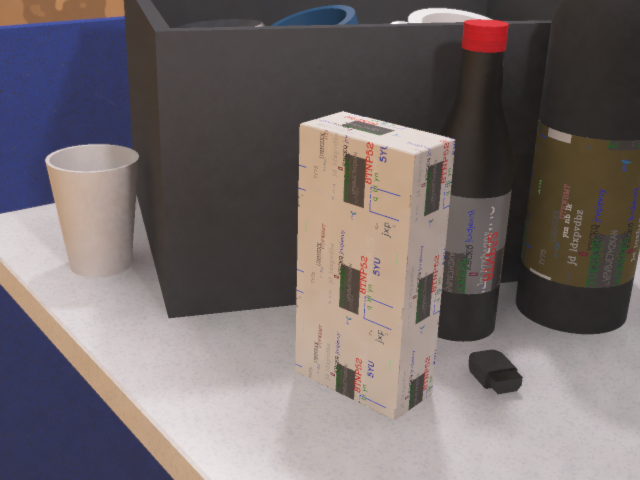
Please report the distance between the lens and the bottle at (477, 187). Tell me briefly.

Its depth is about 61.2 cm.

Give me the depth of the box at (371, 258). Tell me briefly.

It's about 53.7 cm away.

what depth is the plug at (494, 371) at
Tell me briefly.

59.7 cm from the camera.

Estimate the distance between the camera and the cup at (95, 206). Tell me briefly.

71.1 cm or so.

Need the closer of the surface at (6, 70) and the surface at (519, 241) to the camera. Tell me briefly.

Should be the surface at (519, 241).

